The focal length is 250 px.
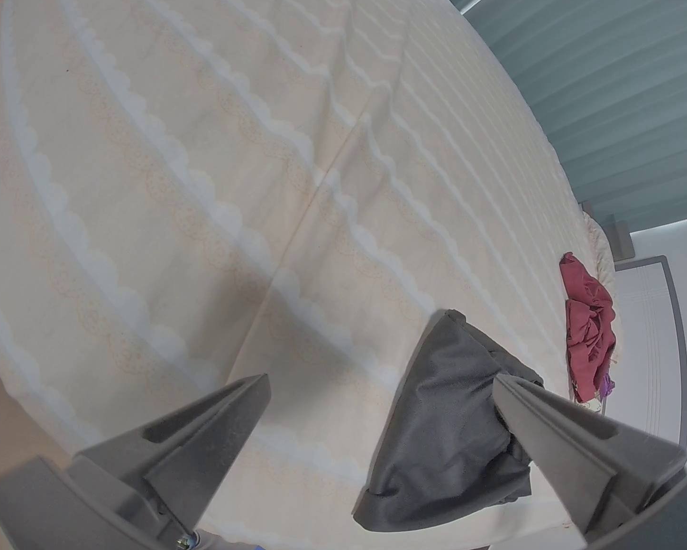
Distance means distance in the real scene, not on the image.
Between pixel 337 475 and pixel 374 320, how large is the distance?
11.9 centimetres

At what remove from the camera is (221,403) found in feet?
0.240

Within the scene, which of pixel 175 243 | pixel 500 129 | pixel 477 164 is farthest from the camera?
pixel 500 129

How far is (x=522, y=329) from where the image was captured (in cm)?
31.6

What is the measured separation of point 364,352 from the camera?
17.9 centimetres

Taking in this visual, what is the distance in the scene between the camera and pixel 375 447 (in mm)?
167

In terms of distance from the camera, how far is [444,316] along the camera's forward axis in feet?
0.679

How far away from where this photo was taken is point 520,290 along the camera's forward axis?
330mm

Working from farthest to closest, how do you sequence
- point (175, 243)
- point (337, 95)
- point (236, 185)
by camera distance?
point (337, 95) > point (236, 185) > point (175, 243)

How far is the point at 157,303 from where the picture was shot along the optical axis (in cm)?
12.0

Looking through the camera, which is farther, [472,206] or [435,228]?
[472,206]

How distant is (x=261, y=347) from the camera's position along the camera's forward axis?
143 millimetres

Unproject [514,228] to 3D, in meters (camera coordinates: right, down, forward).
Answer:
(0.293, -0.079, 0.356)

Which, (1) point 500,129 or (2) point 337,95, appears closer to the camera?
(2) point 337,95

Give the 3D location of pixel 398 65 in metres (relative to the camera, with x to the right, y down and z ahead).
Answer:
(0.066, -0.285, 0.263)

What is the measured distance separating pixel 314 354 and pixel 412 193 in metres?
0.176

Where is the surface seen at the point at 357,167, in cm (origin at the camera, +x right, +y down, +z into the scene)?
(1.0, -9.1, 19.7)

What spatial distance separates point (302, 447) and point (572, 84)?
5.576 feet

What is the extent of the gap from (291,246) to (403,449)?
0.167 metres

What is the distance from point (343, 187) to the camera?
186 mm

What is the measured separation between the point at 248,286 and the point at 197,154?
93 mm

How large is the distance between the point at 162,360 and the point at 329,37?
33.0 centimetres

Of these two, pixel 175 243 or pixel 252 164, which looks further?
pixel 252 164
